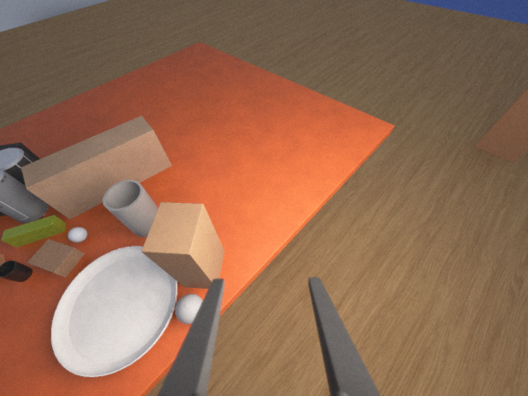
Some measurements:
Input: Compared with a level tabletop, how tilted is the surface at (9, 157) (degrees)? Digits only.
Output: 0
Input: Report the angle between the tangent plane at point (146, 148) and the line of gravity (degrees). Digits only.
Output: 0
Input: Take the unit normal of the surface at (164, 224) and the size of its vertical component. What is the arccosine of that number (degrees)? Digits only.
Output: 0
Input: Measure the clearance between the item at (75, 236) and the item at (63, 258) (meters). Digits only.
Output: 0.012
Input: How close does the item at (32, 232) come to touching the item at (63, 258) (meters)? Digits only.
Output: 0.030
